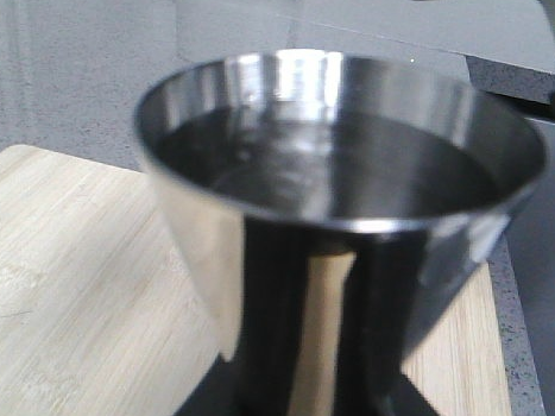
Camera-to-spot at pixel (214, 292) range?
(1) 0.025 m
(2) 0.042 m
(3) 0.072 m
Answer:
3
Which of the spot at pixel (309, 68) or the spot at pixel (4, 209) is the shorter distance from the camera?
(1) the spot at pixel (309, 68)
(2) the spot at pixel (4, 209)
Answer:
1
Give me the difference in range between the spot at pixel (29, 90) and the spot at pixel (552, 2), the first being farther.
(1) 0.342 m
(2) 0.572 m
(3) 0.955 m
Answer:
1
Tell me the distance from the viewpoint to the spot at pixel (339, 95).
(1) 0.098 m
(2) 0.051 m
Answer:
1
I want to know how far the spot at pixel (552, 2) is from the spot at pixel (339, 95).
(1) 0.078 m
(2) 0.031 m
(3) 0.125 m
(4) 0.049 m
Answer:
4
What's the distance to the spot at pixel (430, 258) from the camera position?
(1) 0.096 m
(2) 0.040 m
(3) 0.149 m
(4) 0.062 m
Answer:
4
